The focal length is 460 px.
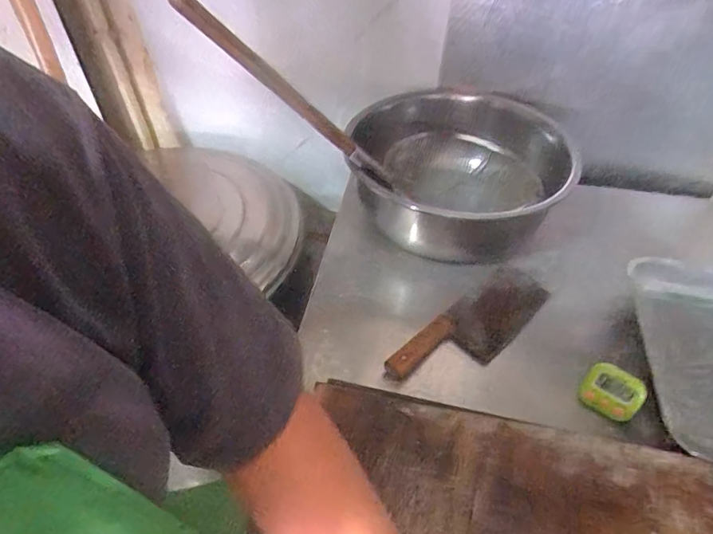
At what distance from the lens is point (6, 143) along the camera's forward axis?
0.175m

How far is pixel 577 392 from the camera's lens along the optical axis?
589 mm

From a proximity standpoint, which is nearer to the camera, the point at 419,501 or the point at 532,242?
the point at 419,501

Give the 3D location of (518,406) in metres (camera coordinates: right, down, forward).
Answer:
(0.206, 0.177, 0.586)

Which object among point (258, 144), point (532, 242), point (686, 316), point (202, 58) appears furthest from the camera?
point (258, 144)

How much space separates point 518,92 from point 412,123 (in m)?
0.197

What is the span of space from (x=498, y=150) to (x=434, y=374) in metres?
0.459

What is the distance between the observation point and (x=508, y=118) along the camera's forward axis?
33.69 inches

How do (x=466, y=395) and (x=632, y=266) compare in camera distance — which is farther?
(x=632, y=266)

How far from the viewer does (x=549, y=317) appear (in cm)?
68.6

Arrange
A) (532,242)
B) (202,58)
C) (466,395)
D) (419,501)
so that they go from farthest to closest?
(202,58) > (532,242) > (466,395) > (419,501)

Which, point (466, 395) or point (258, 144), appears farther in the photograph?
point (258, 144)

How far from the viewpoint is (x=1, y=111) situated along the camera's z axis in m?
0.177

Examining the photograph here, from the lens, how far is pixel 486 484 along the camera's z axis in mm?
489

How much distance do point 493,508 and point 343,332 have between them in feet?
0.959

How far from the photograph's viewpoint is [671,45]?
0.712m

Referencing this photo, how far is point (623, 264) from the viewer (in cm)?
71.4

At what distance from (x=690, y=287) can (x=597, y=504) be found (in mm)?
394

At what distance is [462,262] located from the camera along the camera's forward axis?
73.6 cm

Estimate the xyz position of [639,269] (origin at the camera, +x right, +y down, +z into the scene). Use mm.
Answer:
(432, 4, 702)

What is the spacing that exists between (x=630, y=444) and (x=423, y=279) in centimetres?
34.4

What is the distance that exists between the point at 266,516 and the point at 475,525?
24.3 centimetres

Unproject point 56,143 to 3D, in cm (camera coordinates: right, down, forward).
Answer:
(-12.4, -5.1, 19.0)
